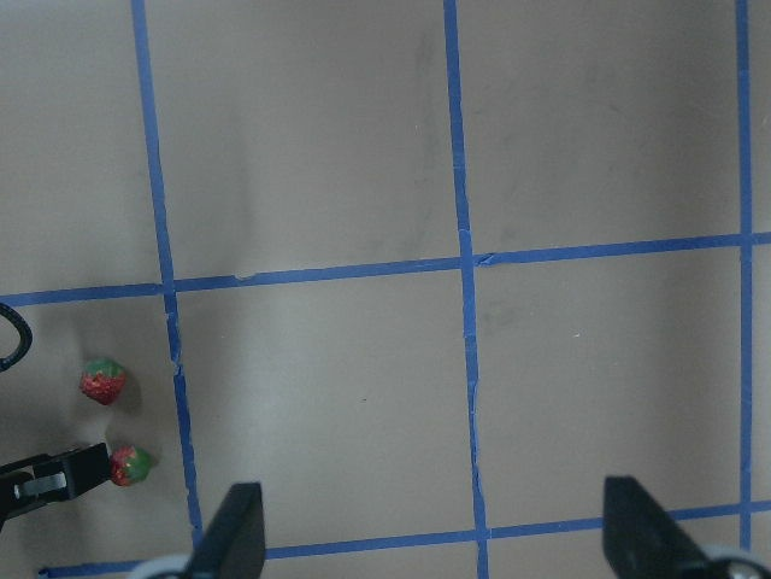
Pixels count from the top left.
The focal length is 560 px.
> What's the distance between the gripper's fingertips and the strawberry located at (103, 380)? (in cm)
35.5 centimetres
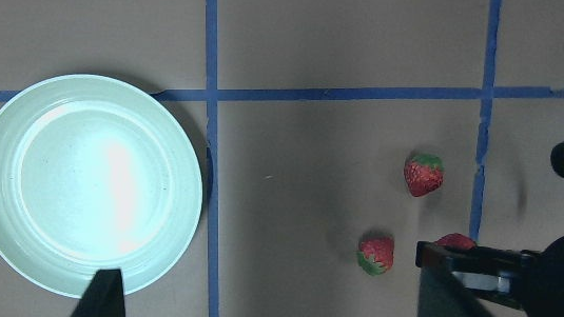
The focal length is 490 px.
> What's the distance between the gripper's fingertips and the strawberry located at (424, 170)? (in cm)
29.0 centimetres
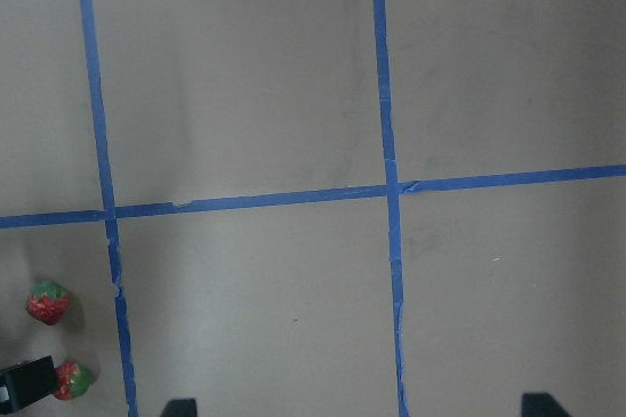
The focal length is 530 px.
> What's the distance between the gripper's fingertips and the strawberry located at (48, 301)? (in cm)
35.5 centimetres
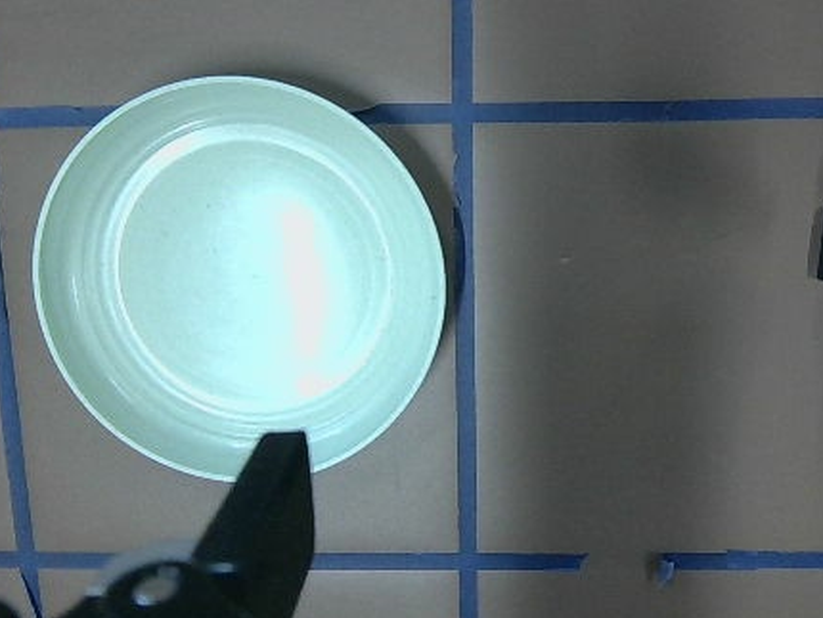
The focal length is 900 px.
> What's the distance between the gripper's fingertips and the plate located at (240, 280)? (in cm)
32.0 centimetres
